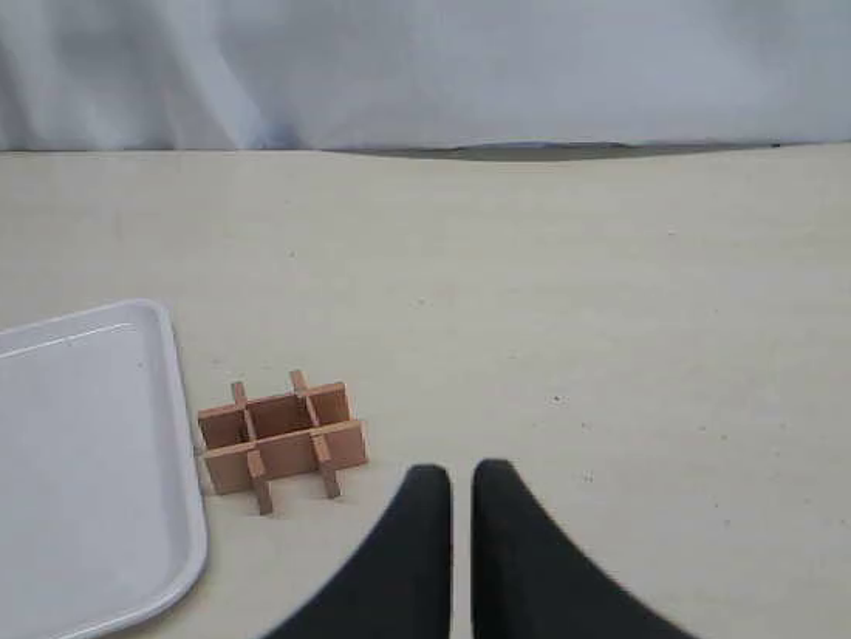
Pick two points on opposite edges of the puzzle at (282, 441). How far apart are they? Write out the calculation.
Physical span ≈ 7.5 cm
Endpoints: (203, 457), (361, 426)
Span in pixels = √((361 − 203)² + (457 − 426)²) = 161 px
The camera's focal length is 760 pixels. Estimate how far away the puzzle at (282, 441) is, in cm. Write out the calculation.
Distance from the camera = focal length × physical span / span in pixels = 760 × 7.5 / 161 = 35.4 cm
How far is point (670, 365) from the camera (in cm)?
42.8
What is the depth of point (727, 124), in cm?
64.6
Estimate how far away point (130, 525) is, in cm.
36.2
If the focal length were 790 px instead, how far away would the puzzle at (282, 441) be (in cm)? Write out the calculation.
Distance from the camera = focal length × physical span / span in pixels = 790 × 7.5 / 161 = 36.8 cm
